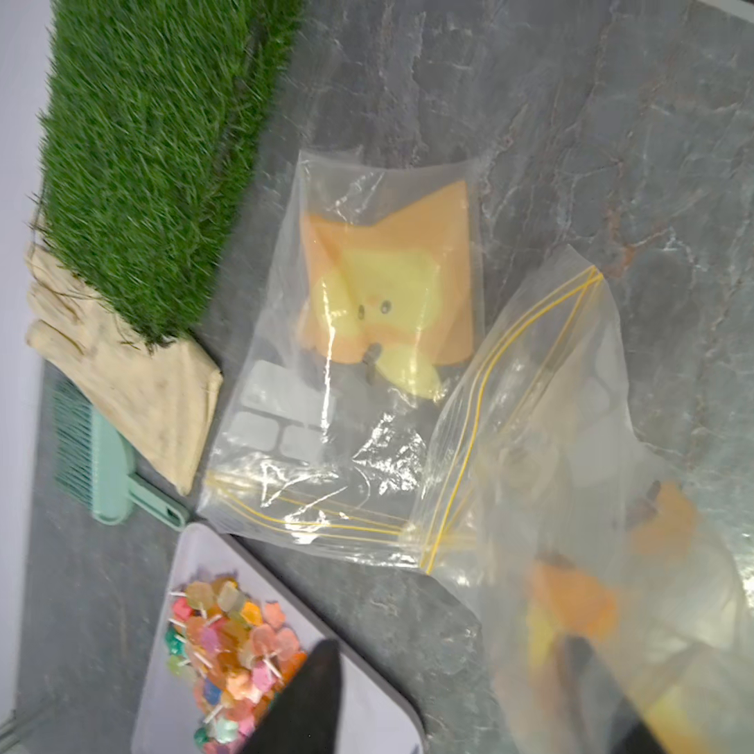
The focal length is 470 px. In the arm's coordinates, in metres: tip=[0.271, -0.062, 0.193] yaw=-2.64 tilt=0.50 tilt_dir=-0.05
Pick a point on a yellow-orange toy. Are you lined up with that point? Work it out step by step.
Yellow-orange toy: at (353, 345)
Where the gripper would land: (589, 437)
Error right in the picture ≈ -0.148 m
Error up in the picture ≈ 0.042 m
Picture right, in the arm's axes = (cos(yaw), sin(yaw)) = (cos(-2.64), sin(-2.64)) = (-0.877, -0.481)
Picture up, in the arm's axes = (-sin(yaw), cos(yaw)) = (0.481, -0.877)
Move = error right × picture right + error up × picture up = -0.148 × (-0.877, -0.481) + 0.042 × (0.481, -0.877) = (0.150, 0.034) m
New position = tip + move = (0.271, -0.062) + (0.150, 0.034) = (0.421, -0.028) m
Distance to move = √(0.150² + 0.034²) = 0.154 m
Lined up (within 0.02 m)? 0.154 ≥ 0.02, so no
